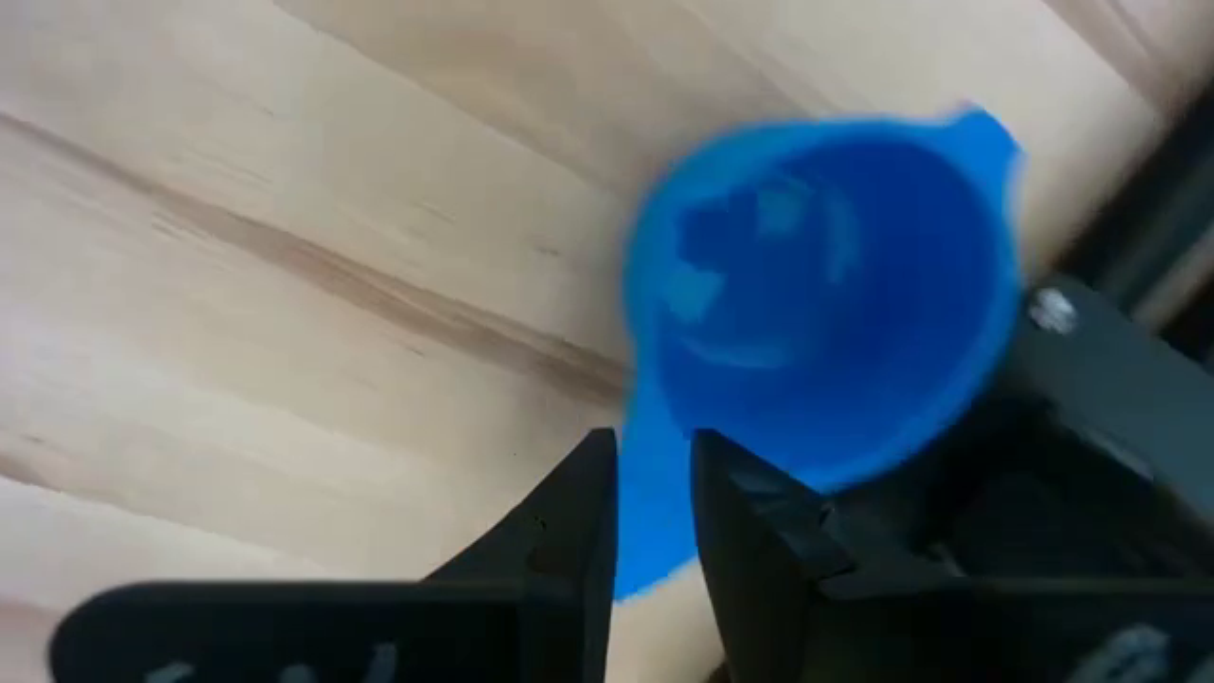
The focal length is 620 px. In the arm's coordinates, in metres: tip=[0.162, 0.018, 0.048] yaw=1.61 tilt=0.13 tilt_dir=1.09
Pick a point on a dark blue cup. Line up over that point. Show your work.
Dark blue cup: at (818, 325)
Going straight down, the gripper lands at: (644, 405)
Error right in the image ≈ 0.057 m
Error up in the image ≈ -0.003 m
Image right, in the arm's axes = (cos(yaw), sin(yaw)) = (cos(1.61), sin(1.61)) = (-0.039, 0.999)
Image up, in the arm's axes = (-sin(yaw), cos(yaw)) = (-0.999, -0.039)
Move = error right × image right + error up × image up = 0.057 × (-0.039, 0.999) + (-0.003) × (-0.999, -0.039) = (0.001, 0.057) m
Target = tip + move = (0.162, 0.018) + (0.001, 0.057) = (0.163, 0.075) m
Distance to move = √(0.001² + 0.057²) = 0.057 m
Lined up already (within 0.02 m)? 0.057 ≥ 0.02, so no
